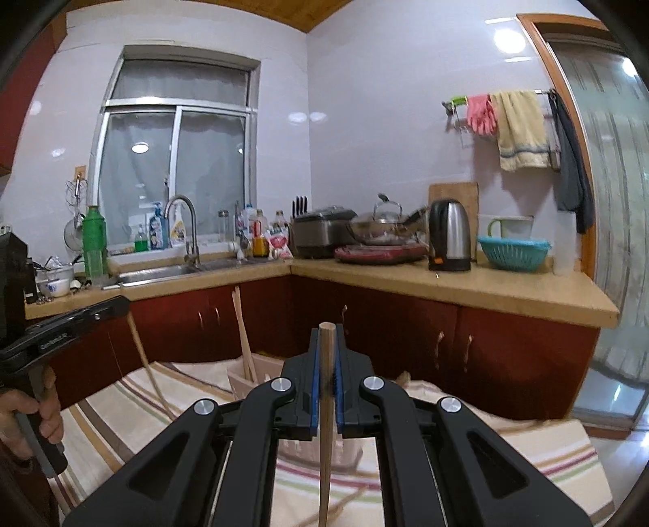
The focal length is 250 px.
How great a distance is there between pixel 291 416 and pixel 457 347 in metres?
0.606

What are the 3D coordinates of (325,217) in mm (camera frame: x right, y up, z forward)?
(2, 261, 1129)

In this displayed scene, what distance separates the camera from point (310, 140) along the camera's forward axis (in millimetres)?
1756

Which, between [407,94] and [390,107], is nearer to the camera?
[407,94]

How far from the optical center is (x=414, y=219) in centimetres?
77.5

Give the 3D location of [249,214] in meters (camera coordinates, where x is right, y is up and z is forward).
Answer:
(-0.456, 0.356, 1.418)

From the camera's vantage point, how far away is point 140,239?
109.5cm

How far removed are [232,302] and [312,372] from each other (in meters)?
0.901

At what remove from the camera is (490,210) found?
89.6 centimetres

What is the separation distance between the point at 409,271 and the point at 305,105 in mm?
1711

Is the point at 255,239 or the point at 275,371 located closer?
the point at 275,371

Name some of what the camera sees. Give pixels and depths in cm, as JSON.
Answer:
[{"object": "teal colander", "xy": [514, 252], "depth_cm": 62.9}, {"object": "corner counter", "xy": [467, 286], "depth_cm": 53.4}, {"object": "kettle", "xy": [450, 235], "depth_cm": 68.6}]

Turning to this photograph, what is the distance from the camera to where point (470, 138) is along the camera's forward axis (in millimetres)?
885

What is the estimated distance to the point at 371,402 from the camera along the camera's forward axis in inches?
2.86

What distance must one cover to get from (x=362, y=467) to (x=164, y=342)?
779mm

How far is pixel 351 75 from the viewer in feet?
4.346

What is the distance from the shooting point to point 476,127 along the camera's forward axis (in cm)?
74.7

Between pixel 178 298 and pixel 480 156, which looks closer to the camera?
pixel 178 298
